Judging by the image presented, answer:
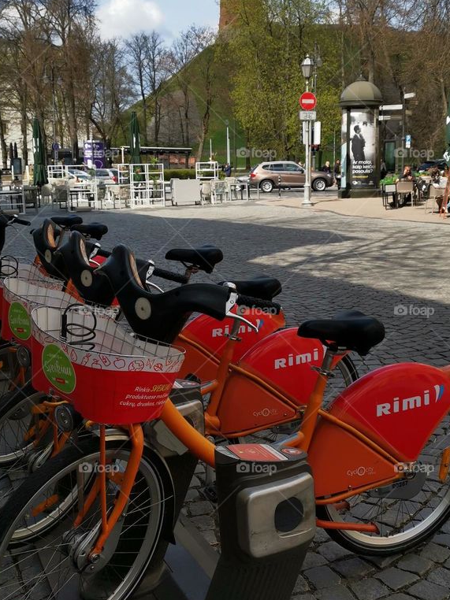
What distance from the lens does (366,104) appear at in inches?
1028

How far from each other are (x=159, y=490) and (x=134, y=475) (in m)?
0.17

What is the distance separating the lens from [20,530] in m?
2.51

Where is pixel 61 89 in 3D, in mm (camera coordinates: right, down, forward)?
(-8722, -11278, 40839)

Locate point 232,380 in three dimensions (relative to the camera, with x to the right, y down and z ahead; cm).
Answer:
(3, 36, 346)

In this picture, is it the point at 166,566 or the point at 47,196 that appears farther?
the point at 47,196

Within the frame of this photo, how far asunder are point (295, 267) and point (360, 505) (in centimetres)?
786

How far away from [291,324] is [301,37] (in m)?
47.7

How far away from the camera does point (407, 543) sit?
3.24 metres

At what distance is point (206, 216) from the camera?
21960 mm

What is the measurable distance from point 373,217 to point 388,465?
18.1 meters

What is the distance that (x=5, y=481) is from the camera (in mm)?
3317

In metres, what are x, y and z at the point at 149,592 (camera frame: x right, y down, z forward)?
(-0.27, 1.06, 2.86)

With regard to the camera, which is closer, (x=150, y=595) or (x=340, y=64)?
(x=150, y=595)

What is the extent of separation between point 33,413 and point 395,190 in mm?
21010

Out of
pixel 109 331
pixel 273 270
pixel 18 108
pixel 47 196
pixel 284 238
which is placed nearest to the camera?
pixel 109 331

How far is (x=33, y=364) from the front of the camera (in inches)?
106

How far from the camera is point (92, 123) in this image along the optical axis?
170 feet

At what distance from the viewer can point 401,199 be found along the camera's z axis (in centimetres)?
2425

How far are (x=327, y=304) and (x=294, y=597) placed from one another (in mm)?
5385

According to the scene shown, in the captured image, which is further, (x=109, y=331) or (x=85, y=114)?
(x=85, y=114)

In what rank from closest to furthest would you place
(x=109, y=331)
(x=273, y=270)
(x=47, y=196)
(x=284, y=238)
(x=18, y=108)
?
(x=109, y=331)
(x=273, y=270)
(x=284, y=238)
(x=47, y=196)
(x=18, y=108)

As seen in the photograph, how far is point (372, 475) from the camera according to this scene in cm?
296
